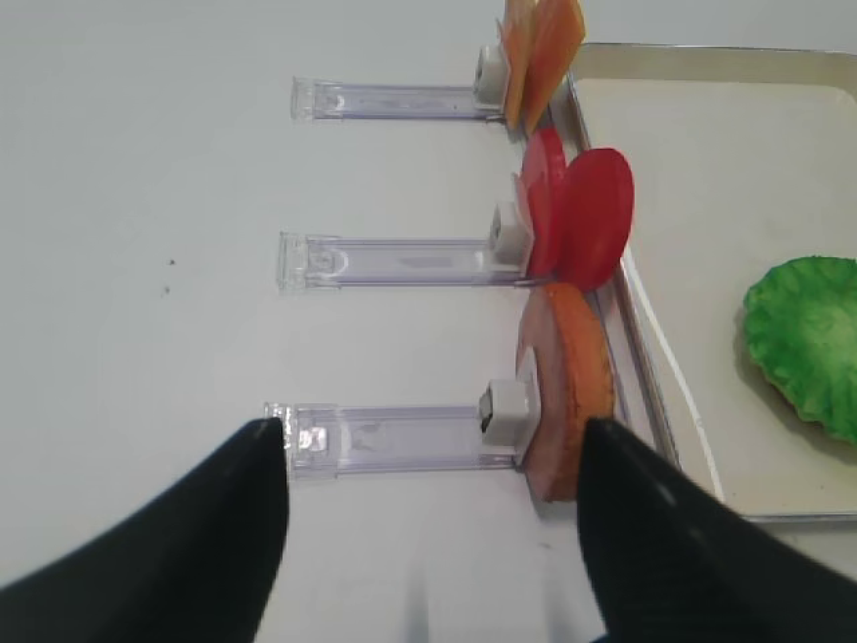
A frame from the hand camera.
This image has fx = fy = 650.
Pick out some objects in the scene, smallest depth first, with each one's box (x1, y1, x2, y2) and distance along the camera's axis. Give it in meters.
- clear plastic rail: [265, 403, 514, 478]; 0.328 m
- red toy tomato slice: [554, 149, 635, 291]; 0.344 m
- red toy tomato slice: [521, 129, 566, 279]; 0.345 m
- green toy lettuce: [743, 256, 857, 445]; 0.364 m
- clear plastic rail: [279, 233, 534, 292]; 0.392 m
- orange toy cheese slice: [521, 0, 585, 134]; 0.410 m
- orange toy cheese slice: [499, 0, 536, 129]; 0.436 m
- white tray: [572, 44, 857, 521]; 0.464 m
- clear plastic rail: [292, 78, 502, 121]; 0.477 m

